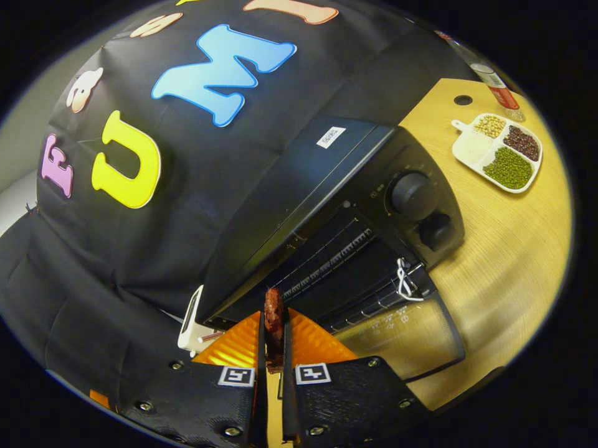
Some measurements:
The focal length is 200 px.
sensor-to-pixel (x=293, y=121) distance (cm):
41.5
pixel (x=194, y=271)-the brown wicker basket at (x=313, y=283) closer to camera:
No brown wicker basket in view.
true distance pixel (x=366, y=155) to pixel (x=367, y=200) (cm):
3.5
food (x, y):
(x=273, y=313)
pixel of the oven:
(x=306, y=180)
